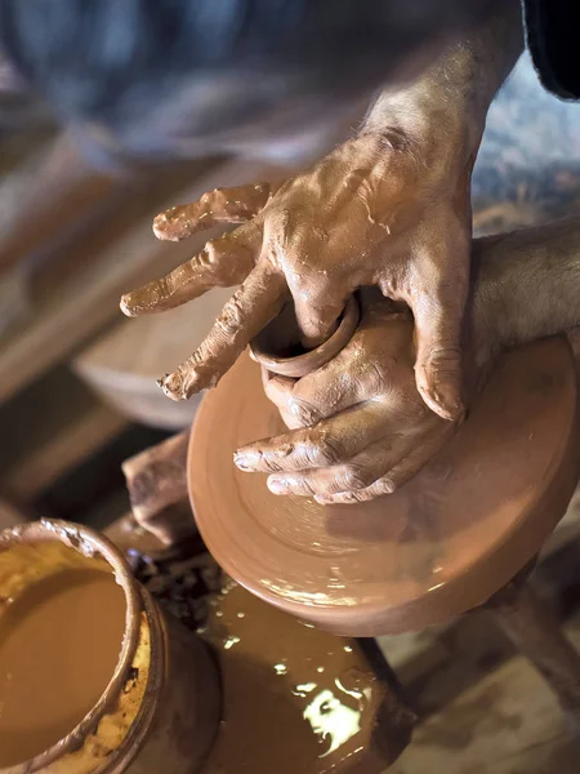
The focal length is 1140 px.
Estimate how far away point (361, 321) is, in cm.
60.0
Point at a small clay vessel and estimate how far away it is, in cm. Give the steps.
Position in the image: (289, 345)
Edge pixels: (253, 357), (357, 324)
Apparent size = sqrt((357 - 253)**2 + (357 - 324)**2) = 109 px
True size ~ 5.8 cm
Distance from the camera = focal length * true size / apparent size = 1140 * 5.8 / 109 = 60.7 cm
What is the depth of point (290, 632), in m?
0.729
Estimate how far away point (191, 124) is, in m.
0.332
